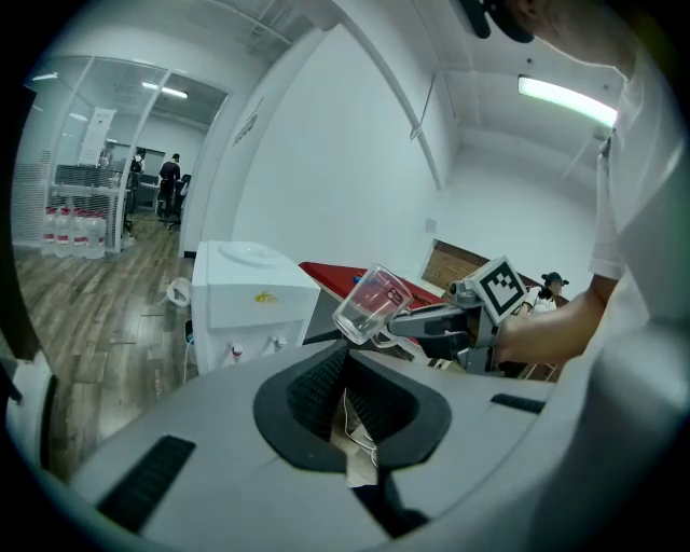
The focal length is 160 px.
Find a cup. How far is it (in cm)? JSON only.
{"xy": [371, 302], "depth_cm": 20.8}
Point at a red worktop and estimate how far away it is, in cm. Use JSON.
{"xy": [330, 274], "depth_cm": 88.9}
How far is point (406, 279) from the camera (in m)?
1.771
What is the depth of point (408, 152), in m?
1.180
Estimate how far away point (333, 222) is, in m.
0.954
